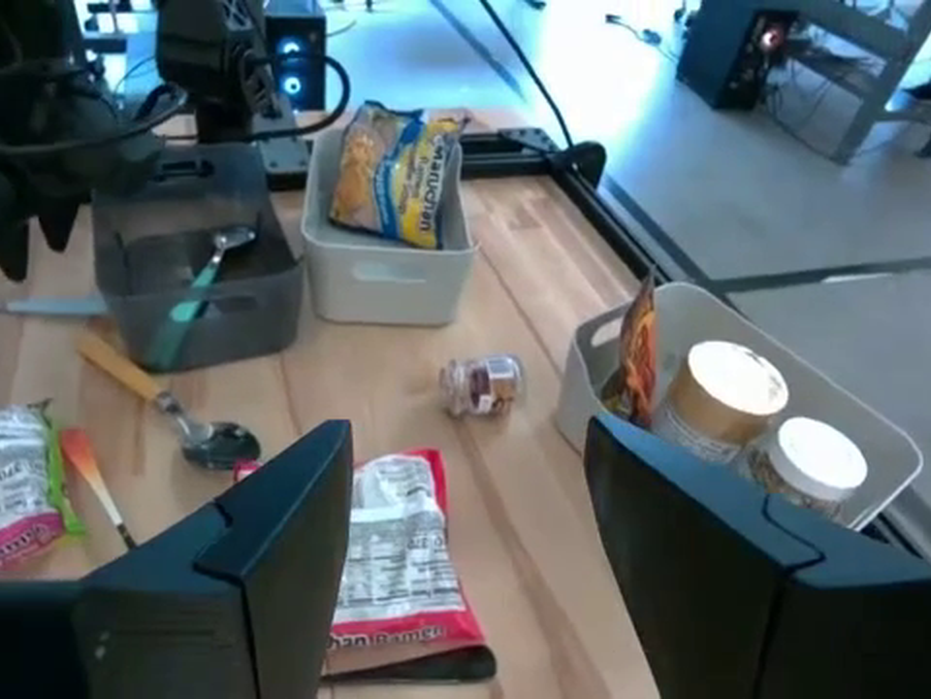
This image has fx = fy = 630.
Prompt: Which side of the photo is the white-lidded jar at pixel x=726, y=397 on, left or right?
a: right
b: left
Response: a: right

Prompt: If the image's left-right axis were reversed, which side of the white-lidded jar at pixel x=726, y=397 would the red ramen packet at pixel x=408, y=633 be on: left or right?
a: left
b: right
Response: b: right

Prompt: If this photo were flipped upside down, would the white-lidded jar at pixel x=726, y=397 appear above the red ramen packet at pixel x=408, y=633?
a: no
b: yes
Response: a: no

